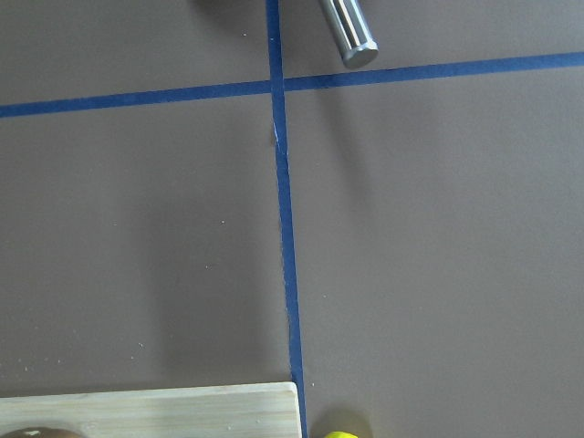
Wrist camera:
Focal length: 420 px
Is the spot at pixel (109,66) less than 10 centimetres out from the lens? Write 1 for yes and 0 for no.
0
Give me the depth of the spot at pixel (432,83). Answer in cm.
32.5 centimetres
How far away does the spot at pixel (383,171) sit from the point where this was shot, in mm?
331 millimetres
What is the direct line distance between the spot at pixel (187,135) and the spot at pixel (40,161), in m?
0.127 metres
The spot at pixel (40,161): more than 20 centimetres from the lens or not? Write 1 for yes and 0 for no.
1
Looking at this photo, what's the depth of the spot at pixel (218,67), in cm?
33.7 centimetres
